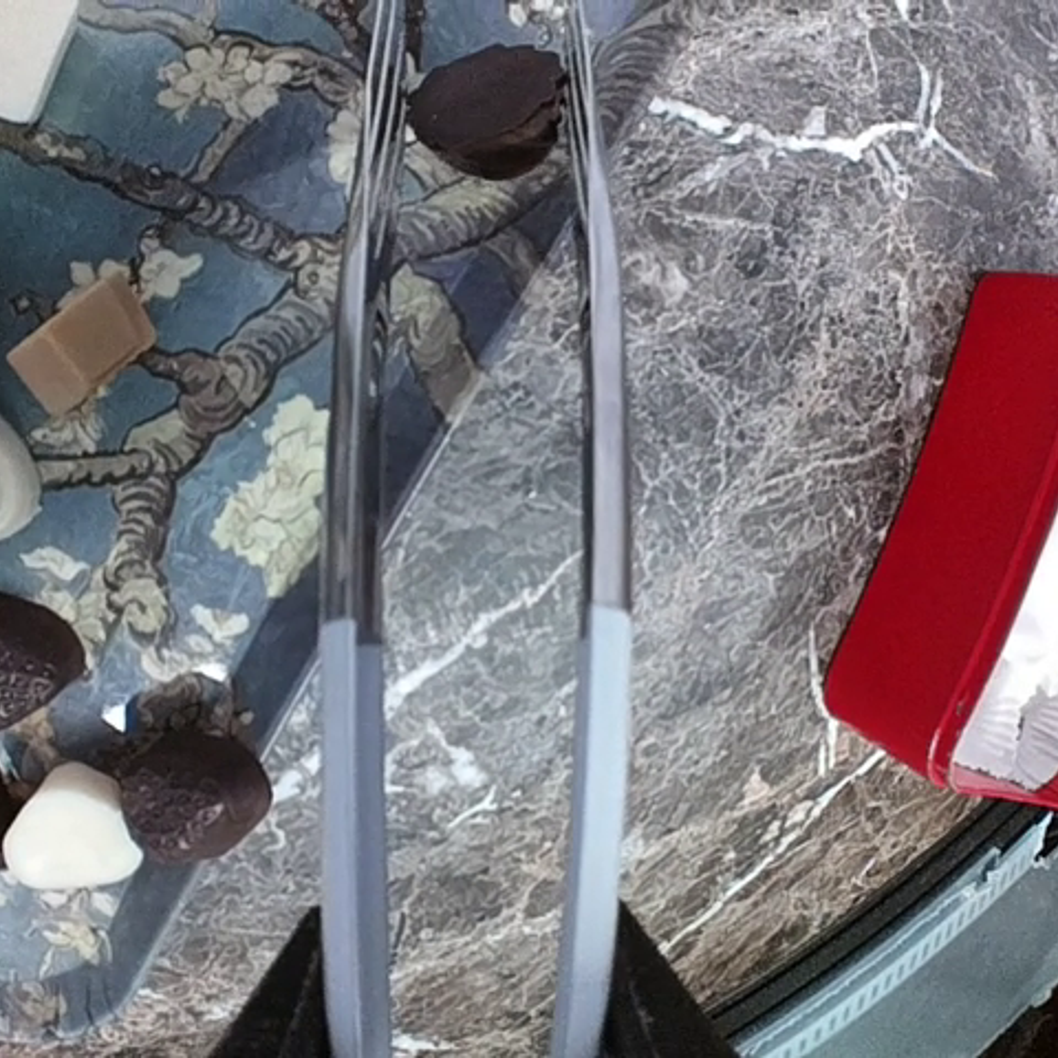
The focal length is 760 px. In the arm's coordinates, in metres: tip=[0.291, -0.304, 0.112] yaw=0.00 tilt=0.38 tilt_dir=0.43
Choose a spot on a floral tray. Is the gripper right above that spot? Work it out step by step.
Floral tray: pixel (203, 265)
Spot straight below the gripper: (329, 664)
Offset right in the picture ≈ -0.023 m
Offset up in the picture ≈ 0.092 m
Picture right, in the arm's axes = (cos(yaw), sin(yaw)) = (cos(0.00), sin(0.00)) = (1.000, 0.000)
Picture up, in the arm's axes = (-sin(yaw), cos(yaw)) = (0.000, 1.000)
Move = offset right × picture right + offset up × picture up = -0.023 × (1.000, 0.000) + 0.092 × (0.000, 1.000) = (-0.023, 0.092) m
Goal = tip + move = (0.291, -0.304) + (-0.023, 0.092) = (0.268, -0.212) m
Distance to move = √((-0.023)² + 0.092²) = 0.095 m
Lined up (within 0.02 m)? 0.095 ≥ 0.02, so no
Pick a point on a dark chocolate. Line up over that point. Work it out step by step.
Dark chocolate: pixel (492, 106)
Spot straight below the gripper: (329, 664)
Offset right in the picture ≈ 0.022 m
Offset up in the picture ≈ 0.114 m
Picture right, in the arm's axes = (cos(yaw), sin(yaw)) = (cos(0.00), sin(0.00)) = (1.000, 0.000)
Picture up, in the arm's axes = (-sin(yaw), cos(yaw)) = (0.000, 1.000)
Move = offset right × picture right + offset up × picture up = 0.022 × (1.000, 0.000) + 0.114 × (0.000, 1.000) = (0.022, 0.114) m
Goal = tip + move = (0.291, -0.304) + (0.022, 0.114) = (0.313, -0.190) m
Distance to move = √(0.022² + 0.114²) = 0.116 m
Lined up already (within 0.02 m)? 0.116 ≥ 0.02, so no
